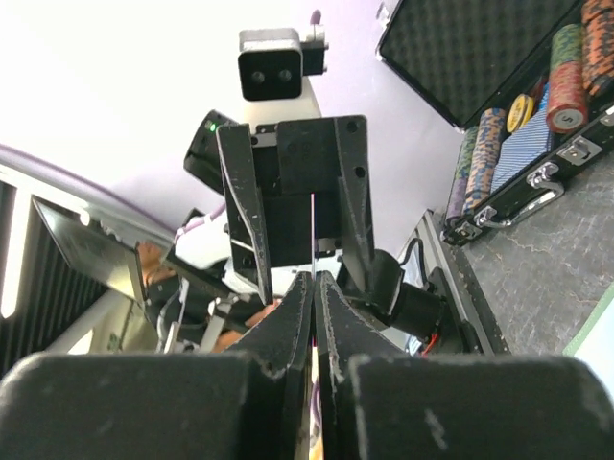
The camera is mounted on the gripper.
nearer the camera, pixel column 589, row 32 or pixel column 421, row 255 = pixel column 589, row 32
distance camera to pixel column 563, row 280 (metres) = 0.359
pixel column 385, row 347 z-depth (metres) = 0.079
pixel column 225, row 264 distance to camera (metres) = 0.598
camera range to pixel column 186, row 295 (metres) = 0.776
